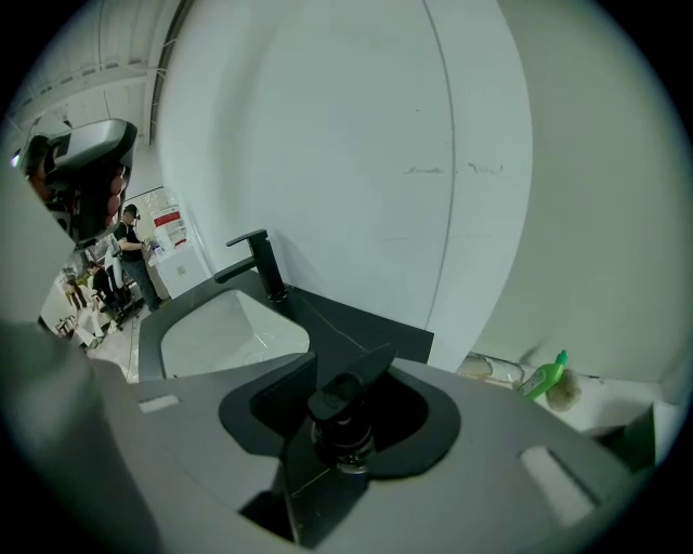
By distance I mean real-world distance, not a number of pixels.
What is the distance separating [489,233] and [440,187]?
0.087 m

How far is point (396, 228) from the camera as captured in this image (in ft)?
0.775

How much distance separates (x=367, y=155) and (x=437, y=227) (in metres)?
0.143

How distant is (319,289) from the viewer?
0.410 m

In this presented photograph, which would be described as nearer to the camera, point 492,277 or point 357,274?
point 492,277

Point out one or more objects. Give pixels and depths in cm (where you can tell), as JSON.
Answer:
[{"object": "small dark bottle", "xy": [340, 423]}, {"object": "black counter", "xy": [336, 325], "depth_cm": 33.3}]

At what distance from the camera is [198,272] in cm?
104.6

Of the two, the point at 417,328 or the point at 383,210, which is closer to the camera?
the point at 383,210

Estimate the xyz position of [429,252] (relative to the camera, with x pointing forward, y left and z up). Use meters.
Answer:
(0.225, -0.122, 0.032)

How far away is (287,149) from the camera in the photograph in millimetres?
263

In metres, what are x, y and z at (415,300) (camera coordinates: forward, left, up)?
(0.278, -0.123, -0.046)

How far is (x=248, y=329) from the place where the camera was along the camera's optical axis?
49.2 cm

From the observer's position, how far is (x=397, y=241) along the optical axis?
245 millimetres

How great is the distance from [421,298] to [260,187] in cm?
44.0

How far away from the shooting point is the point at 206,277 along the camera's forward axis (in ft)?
3.665

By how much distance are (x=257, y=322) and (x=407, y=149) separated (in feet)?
1.813

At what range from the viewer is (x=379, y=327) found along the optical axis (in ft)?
1.039

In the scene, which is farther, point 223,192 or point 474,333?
point 223,192
